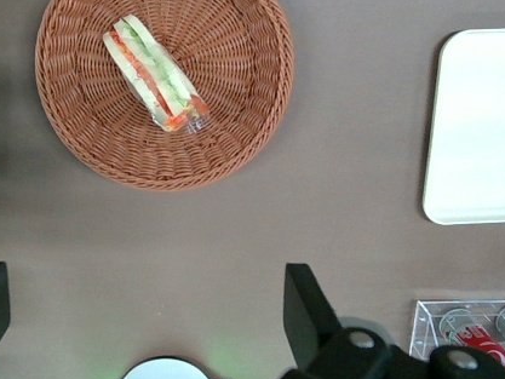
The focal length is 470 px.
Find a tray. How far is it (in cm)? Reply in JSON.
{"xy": [501, 126], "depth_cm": 61.2}
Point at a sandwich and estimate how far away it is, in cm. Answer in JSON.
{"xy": [153, 73], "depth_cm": 49.5}
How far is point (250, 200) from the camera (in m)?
0.642
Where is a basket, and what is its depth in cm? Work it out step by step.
Location: (260, 30)
Edge pixels: (35, 63), (293, 63)
Size in the image = 293 - 35 = 258 px
Physical size ≈ 29.2 cm
Depth = focal length · physical size / size in the image = 470 · 29.2 / 258 = 53.2 cm
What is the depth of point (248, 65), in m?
0.574
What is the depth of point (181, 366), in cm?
68.4
